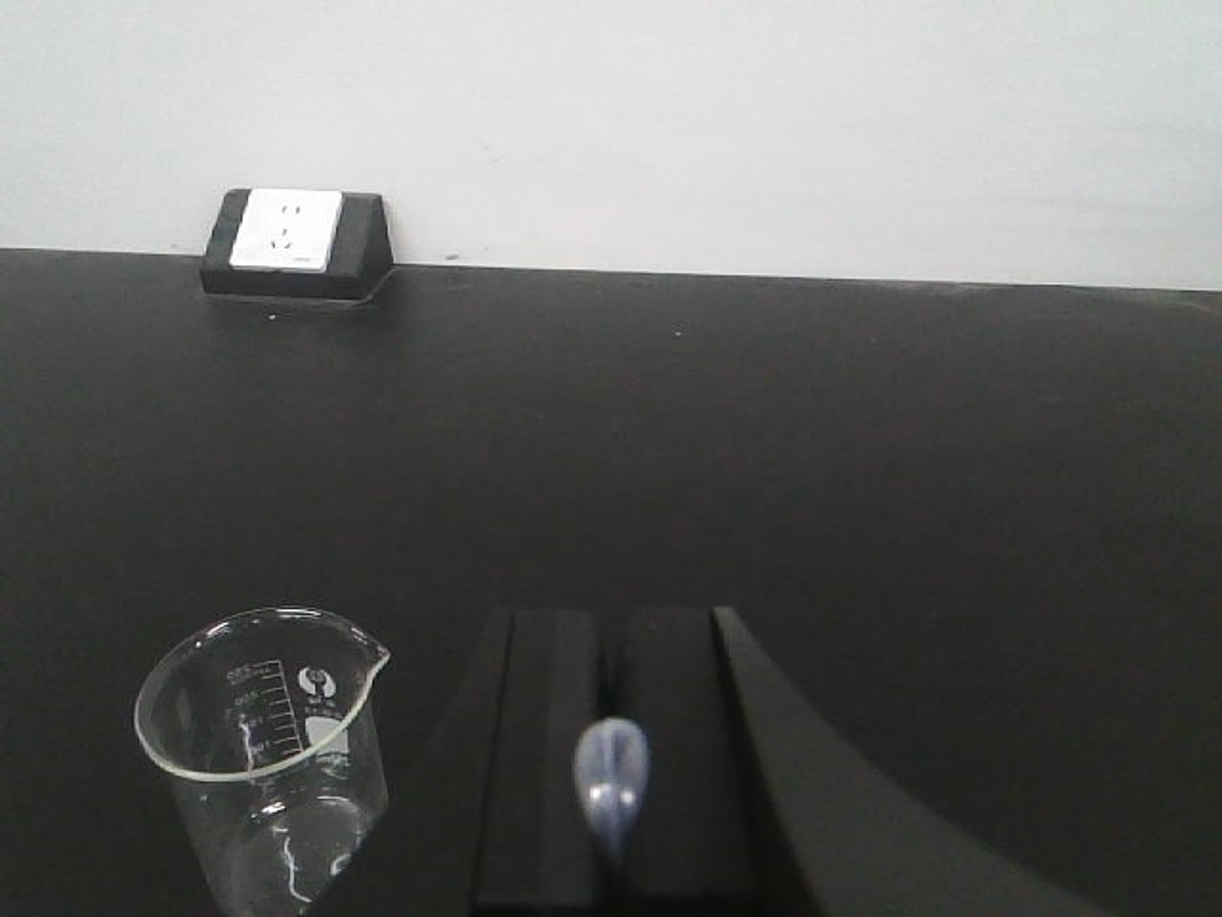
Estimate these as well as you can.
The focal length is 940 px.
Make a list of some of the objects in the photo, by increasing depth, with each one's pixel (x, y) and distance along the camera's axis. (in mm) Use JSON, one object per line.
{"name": "glass beaker", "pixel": [260, 723], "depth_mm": 364}
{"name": "black and white power outlet", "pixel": [264, 243], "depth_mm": 821}

